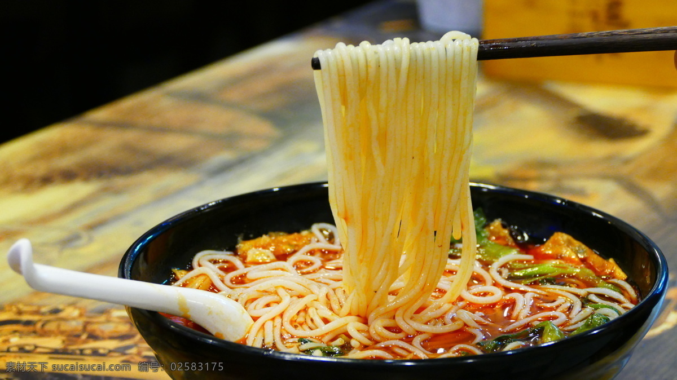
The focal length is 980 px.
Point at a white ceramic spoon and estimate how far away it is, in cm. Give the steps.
Location: (135, 294)
Endpoints: (9, 261), (253, 322)
Span in the image = √((253 - 9)² + (322 - 261)²) = 252 px
Physical span ≈ 9.3 cm
Distance from the camera = focal length × physical span / span in the image = 980 × 9.3 / 252 = 36.2 cm
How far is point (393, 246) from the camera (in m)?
0.411
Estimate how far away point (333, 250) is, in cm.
46.8
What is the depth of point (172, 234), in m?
0.435
